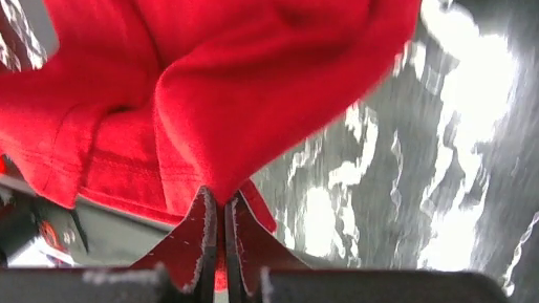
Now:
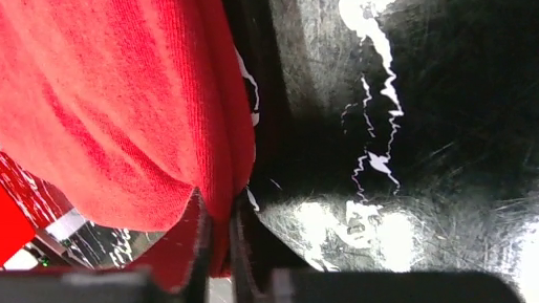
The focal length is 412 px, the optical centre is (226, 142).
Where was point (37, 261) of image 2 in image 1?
[1, 206]
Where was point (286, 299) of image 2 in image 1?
on the gripper
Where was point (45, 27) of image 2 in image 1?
out of view
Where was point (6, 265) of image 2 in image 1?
out of view
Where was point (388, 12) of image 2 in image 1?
out of view
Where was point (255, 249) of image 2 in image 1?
on the gripper
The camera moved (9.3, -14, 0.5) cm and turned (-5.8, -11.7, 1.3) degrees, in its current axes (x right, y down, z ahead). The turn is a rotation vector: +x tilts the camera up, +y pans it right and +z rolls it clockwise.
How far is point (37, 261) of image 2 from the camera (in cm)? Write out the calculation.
In image 1: (1, 206)
Lens distortion: small
With the camera's turn undone = (1, 206) rotated by (5.8, 11.7, -1.3) degrees = (103, 164)
Disparity in y = 164 - 261 = -97 px
Pixels from centre = 164 - 142 = 22 px
Depth = (focal length × move down - pixels from centre × move ahead) / disparity = (412 × (-14) - 22 × 0.5) / (-97) = (-5768 - 11) / (-97) = -5779 / (-97) = 59.6 cm
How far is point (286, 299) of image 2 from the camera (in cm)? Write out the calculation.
In image 1: it moves with the camera, so can't triangulate
Estimated depth ≈ 4.1 cm
